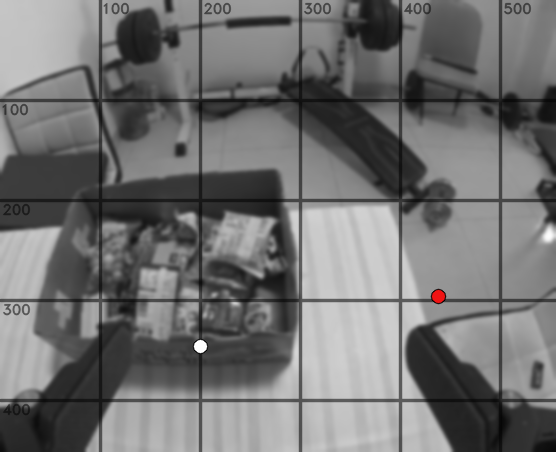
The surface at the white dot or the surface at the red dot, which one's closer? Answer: The surface at the white dot
